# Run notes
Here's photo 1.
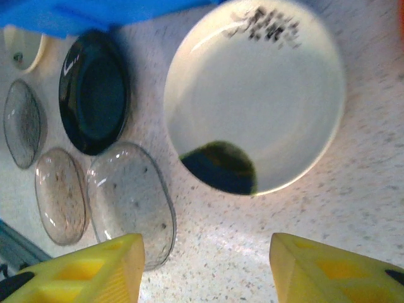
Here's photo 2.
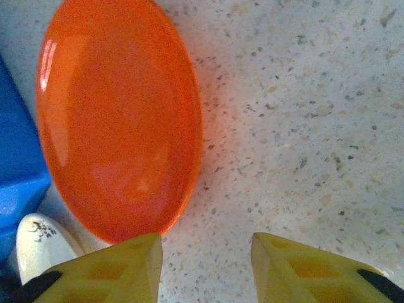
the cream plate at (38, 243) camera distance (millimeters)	257
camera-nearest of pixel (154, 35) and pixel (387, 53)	pixel (387, 53)
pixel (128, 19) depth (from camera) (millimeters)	128
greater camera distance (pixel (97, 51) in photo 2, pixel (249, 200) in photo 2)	pixel (97, 51) in photo 2
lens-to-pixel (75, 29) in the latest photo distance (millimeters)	152
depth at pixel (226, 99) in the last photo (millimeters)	116
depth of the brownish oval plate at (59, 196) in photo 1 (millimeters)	404
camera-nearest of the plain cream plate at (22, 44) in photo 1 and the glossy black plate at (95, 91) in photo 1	glossy black plate
